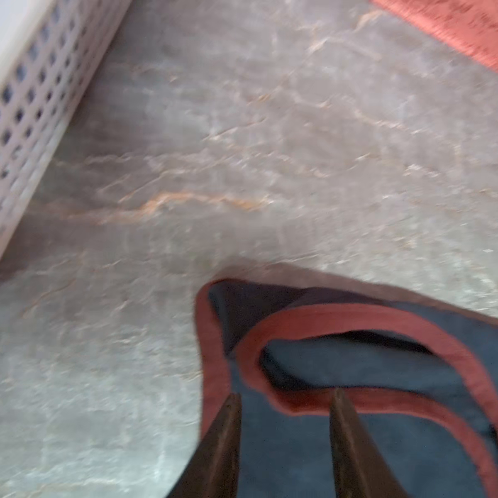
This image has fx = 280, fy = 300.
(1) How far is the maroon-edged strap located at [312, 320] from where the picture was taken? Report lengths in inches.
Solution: 7.1
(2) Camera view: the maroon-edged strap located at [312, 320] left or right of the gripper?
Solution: right
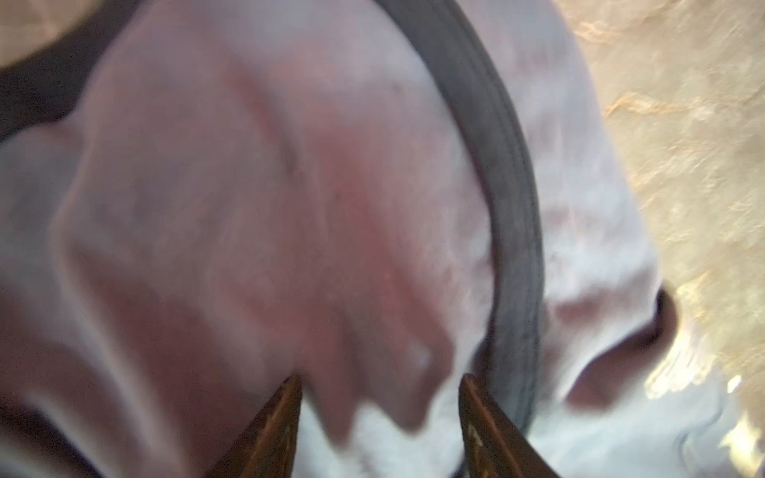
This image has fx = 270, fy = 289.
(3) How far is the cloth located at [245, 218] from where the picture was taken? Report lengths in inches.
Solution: 3.6
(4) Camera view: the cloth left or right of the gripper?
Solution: left
